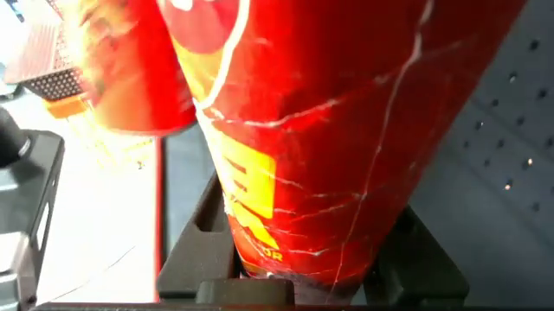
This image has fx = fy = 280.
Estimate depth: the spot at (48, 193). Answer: About 41 cm.
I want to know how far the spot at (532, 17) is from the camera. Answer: About 16 cm.
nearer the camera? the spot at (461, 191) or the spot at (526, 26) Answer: The spot at (526, 26).
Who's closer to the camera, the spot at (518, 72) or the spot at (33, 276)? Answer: The spot at (518, 72).
